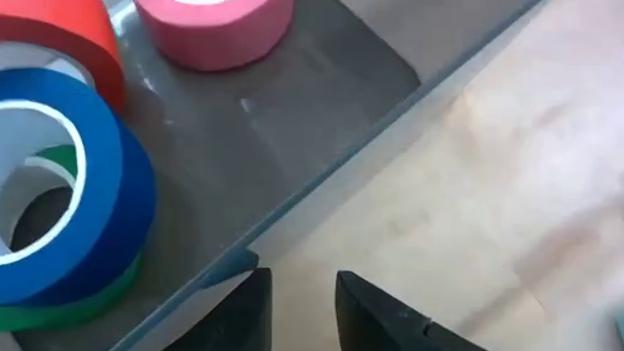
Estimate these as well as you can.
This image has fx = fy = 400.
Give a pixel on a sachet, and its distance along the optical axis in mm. I don't see a sachet.
